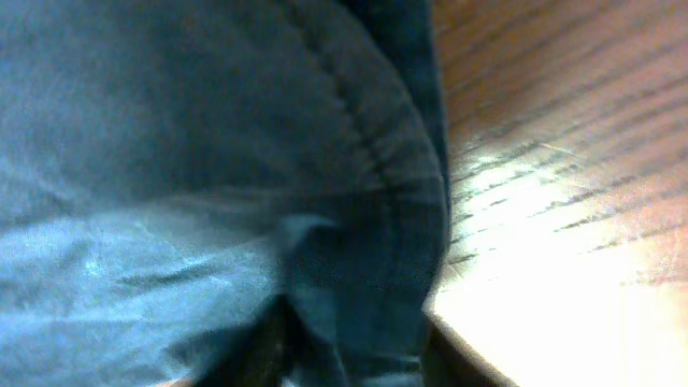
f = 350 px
As far as I can tell, the spot at pixel (216, 233) is 3 inches from the camera.
From where the picture was taken, the spot at pixel (384, 28) is about 2 inches away.
The spot at pixel (384, 28) lies at a distance from the spot at pixel (216, 233) of about 2 inches.
The estimated depth of the spot at pixel (513, 148) from the camera is 3 inches.
Along the camera's viewing axis, the spot at pixel (294, 241) is 3 inches out.
The spot at pixel (45, 161) sits 3 inches from the camera.
